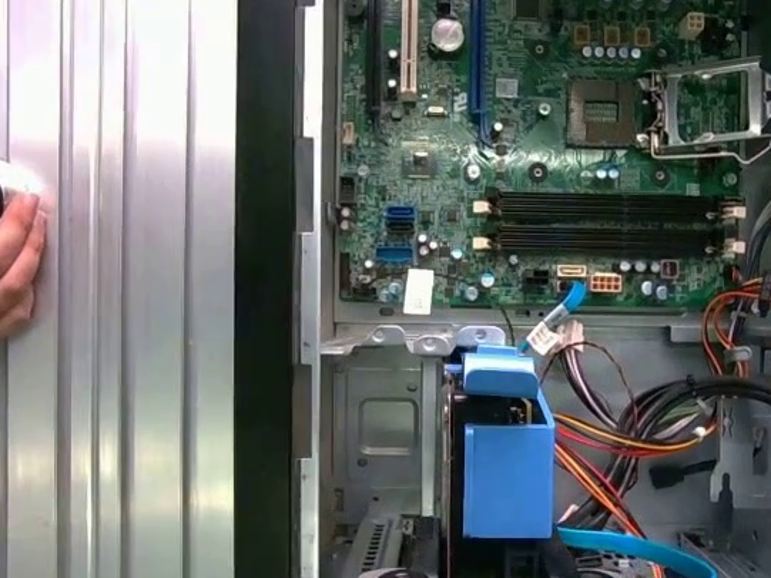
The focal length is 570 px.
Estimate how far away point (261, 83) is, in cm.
18.2
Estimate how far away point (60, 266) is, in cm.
35.2
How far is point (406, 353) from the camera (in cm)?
35.3
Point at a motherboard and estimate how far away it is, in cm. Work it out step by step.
Location: (508, 170)
Edge pixels: (339, 141), (709, 141)
Size in the image = 709 - 339 = 370 px
Actual size ≈ 21.6 cm
Distance from the camera = focal length × actual size / size in the image = 570 × 21.6 / 370 = 33.3 cm
